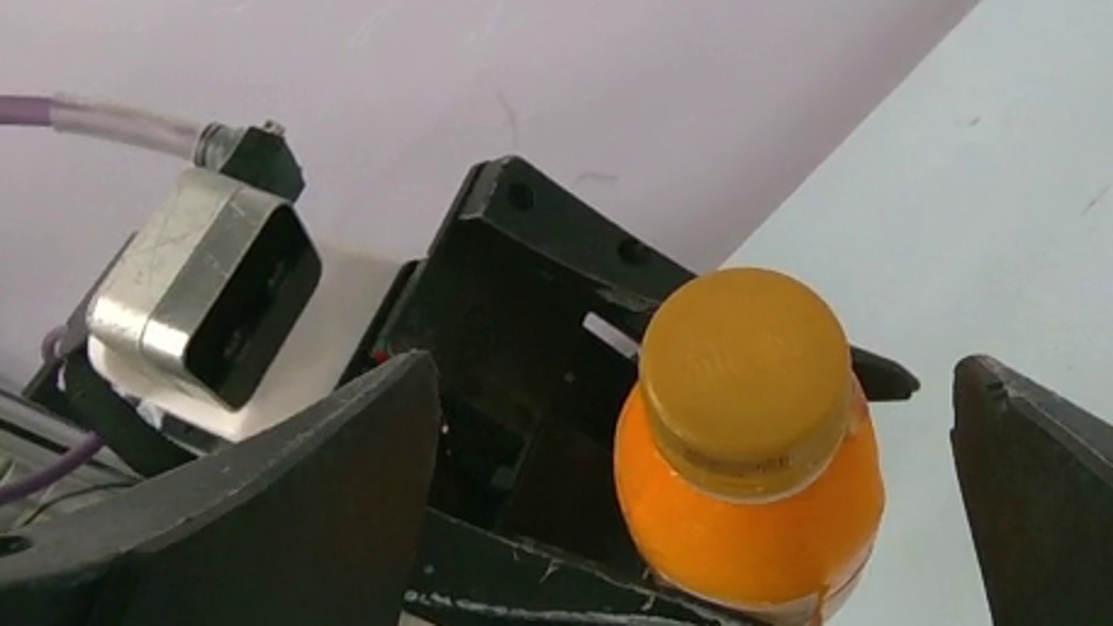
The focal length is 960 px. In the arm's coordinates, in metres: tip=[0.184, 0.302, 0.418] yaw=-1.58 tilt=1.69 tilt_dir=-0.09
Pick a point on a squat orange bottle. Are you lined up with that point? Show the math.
Squat orange bottle: at (746, 449)
Going straight down, the gripper lands at: (786, 456)
Error right in the picture ≈ -0.007 m
Error up in the picture ≈ 0.002 m
Picture right, in the arm's axes = (cos(yaw), sin(yaw)) = (cos(-1.58), sin(-1.58)) = (-0.009, -1.000)
Picture up, in the arm's axes = (-sin(yaw), cos(yaw)) = (1.000, -0.009)
Move = error right × picture right + error up × picture up = -0.007 × (-0.009, -1.000) + 0.002 × (1.000, -0.009) = (0.002, 0.007) m
Goal = tip + move = (0.184, 0.302) + (0.002, 0.007) = (0.186, 0.309) m
Distance to move = √(0.002² + 0.007²) = 0.007 m
Lined up (within 0.02 m)? 0.007 < 0.02, so yes
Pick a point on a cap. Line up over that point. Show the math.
Cap: at (746, 359)
Going straight down, the gripper lands at: (786, 456)
Error right in the picture ≈ -0.002 m
Error up in the picture ≈ 0.018 m
Picture right, in the arm's axes = (cos(yaw), sin(yaw)) = (cos(-1.58), sin(-1.58)) = (-0.009, -1.000)
Picture up, in the arm's axes = (-sin(yaw), cos(yaw)) = (1.000, -0.009)
Move = error right × picture right + error up × picture up = -0.002 × (-0.009, -1.000) + 0.018 × (1.000, -0.009) = (0.018, 0.002) m
Goal = tip + move = (0.184, 0.302) + (0.018, 0.002) = (0.202, 0.304) m
Distance to move = √(0.018² + 0.002²) = 0.018 m
Lined up before the move (within 0.02 m)? 0.018 < 0.02, so yes
